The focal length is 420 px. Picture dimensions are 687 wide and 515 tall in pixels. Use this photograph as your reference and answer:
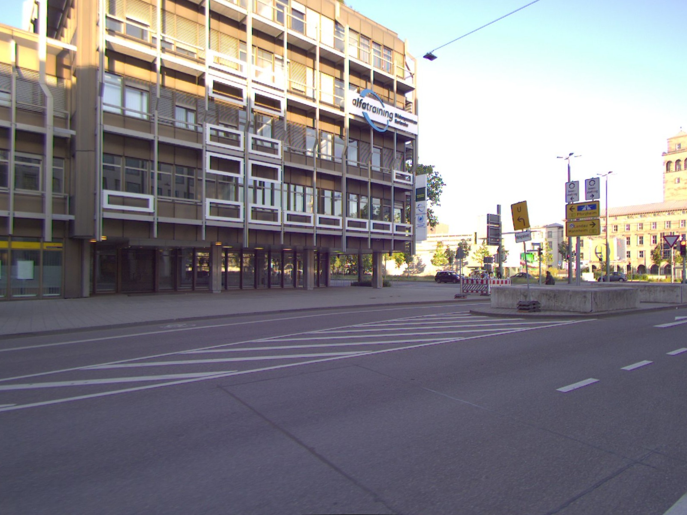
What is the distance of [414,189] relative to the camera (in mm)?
34239

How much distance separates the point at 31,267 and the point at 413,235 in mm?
24979

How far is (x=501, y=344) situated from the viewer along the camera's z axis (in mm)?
7806

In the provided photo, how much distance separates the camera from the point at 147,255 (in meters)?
32.4

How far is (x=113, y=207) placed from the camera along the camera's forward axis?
21514 mm

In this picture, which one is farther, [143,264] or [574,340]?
[143,264]

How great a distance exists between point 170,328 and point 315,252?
27.5 metres

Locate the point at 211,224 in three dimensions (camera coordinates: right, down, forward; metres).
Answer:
(-7.67, -1.83, 24.80)

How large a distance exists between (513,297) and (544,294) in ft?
3.87

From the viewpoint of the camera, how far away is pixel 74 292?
22.6m

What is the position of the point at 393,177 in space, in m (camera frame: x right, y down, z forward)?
(3.99, -6.06, 33.44)

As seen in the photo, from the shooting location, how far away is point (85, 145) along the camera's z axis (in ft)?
69.0

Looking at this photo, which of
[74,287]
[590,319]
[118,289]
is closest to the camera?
[590,319]

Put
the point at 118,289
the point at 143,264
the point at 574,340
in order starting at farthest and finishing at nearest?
the point at 143,264 > the point at 118,289 > the point at 574,340

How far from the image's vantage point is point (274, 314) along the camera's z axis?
14304mm

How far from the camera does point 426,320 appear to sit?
454 inches

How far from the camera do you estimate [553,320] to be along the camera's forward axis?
11194 mm

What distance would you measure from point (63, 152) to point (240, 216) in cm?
930

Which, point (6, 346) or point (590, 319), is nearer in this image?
point (6, 346)

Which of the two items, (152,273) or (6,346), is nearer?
(6,346)

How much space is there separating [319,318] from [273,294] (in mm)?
13546

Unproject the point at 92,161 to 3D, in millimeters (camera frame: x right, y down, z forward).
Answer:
(-12269, -4543, 21102)

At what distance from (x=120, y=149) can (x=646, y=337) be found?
23.0m
